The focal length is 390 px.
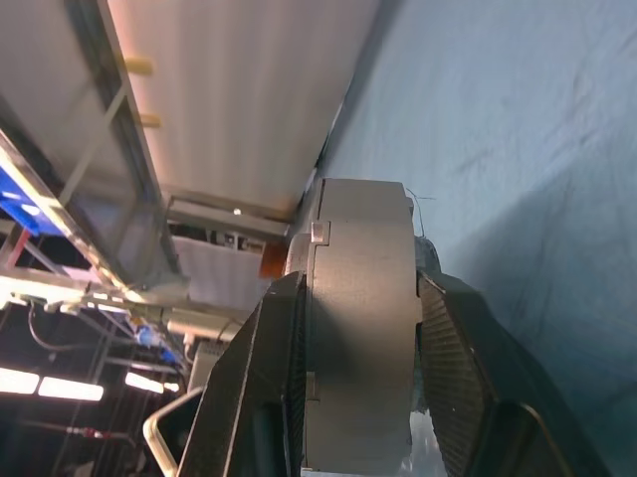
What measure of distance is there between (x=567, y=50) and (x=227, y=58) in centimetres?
66.9

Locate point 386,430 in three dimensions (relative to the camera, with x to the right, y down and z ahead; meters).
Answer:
(0.017, 0.045, 0.090)

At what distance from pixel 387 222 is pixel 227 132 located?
0.825 metres

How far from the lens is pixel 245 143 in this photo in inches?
34.75

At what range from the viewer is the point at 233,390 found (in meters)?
0.065

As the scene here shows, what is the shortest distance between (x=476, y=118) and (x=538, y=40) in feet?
0.149

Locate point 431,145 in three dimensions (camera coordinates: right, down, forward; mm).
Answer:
(76, -59, 251)

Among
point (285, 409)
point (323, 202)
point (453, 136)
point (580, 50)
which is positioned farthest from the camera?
point (453, 136)

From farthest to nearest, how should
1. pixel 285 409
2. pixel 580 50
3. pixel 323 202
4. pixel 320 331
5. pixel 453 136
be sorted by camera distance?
pixel 453 136 > pixel 580 50 > pixel 323 202 > pixel 320 331 > pixel 285 409

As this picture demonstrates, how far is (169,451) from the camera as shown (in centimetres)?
22.4

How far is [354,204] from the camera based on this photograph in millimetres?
107

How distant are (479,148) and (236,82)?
2.176 ft

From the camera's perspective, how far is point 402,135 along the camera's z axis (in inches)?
12.52

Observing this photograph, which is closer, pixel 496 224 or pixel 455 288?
pixel 455 288

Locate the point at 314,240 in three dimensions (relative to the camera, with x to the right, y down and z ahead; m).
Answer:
(0.000, 0.001, 0.096)

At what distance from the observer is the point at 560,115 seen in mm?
140

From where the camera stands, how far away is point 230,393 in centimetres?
6.5

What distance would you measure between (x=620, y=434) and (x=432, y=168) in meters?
0.175

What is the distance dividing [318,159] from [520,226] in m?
0.772

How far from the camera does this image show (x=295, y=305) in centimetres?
7.8

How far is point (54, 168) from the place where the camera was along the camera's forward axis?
0.613 meters

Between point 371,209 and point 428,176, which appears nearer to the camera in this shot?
point 371,209

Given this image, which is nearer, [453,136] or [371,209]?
[371,209]
